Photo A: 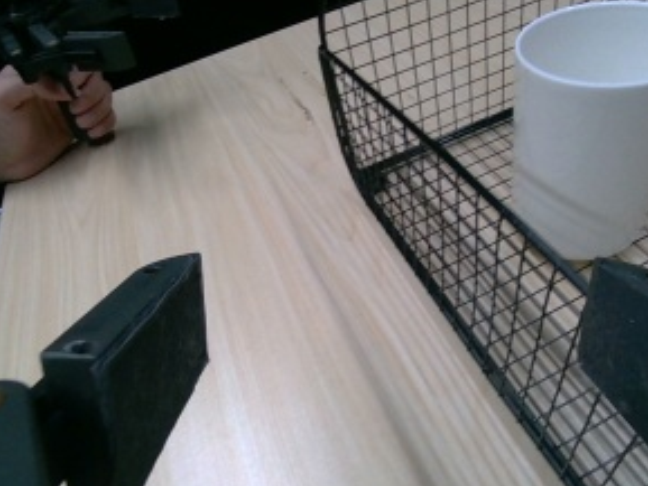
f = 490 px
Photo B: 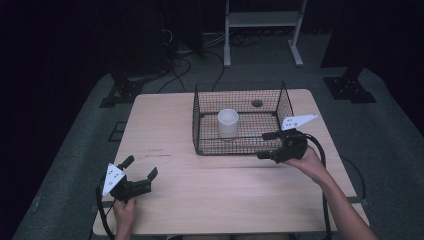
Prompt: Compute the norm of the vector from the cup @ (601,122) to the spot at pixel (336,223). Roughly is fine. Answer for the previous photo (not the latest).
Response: About 0.17 meters

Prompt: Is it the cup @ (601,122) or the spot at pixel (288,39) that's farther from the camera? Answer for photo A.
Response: The spot at pixel (288,39)

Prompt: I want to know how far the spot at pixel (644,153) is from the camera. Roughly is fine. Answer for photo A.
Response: About 0.19 meters

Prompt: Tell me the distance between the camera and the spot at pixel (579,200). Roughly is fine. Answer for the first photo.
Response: About 0.21 meters

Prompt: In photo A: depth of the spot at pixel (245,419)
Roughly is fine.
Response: About 0.23 meters

